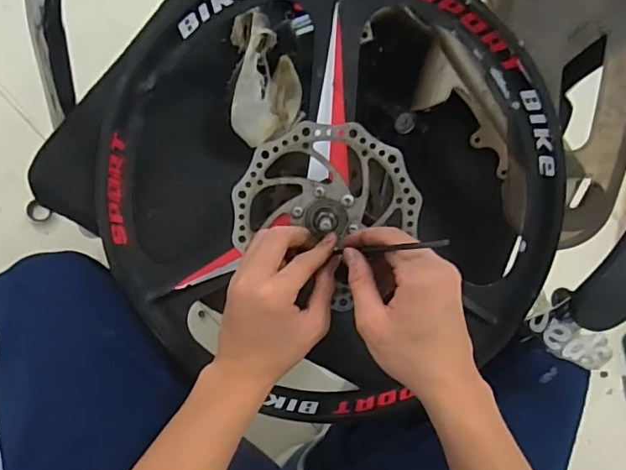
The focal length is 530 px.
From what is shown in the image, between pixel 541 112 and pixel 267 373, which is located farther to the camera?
pixel 541 112

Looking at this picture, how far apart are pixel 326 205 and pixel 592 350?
26.0 cm

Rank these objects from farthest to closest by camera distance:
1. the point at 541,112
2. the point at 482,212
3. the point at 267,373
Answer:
the point at 482,212 → the point at 541,112 → the point at 267,373

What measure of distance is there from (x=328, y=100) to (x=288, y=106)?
0.105 meters

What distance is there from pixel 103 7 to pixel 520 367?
0.978 metres

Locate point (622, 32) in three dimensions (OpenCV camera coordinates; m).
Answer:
(0.263, -0.168, 0.482)

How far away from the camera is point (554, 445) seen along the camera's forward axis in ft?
1.721

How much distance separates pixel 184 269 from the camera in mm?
525

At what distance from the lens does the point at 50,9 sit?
435 mm

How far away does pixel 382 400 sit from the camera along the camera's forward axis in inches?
20.33

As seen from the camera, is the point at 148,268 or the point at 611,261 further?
the point at 148,268

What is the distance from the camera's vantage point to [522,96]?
472 millimetres

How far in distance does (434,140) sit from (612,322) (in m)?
0.293

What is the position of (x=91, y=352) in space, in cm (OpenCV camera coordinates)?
(-18.6, 10.0, 43.3)

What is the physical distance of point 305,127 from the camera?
1.421 feet

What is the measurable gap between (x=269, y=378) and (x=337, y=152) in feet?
0.682

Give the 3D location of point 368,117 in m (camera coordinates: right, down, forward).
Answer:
(0.058, -0.119, 0.579)

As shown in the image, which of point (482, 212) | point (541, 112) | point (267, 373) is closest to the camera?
point (267, 373)

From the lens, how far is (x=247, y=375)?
38.2cm

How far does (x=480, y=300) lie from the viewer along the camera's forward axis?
51.1 cm

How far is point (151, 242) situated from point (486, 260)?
392mm

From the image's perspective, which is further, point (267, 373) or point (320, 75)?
point (320, 75)

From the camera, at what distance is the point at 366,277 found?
0.385 metres
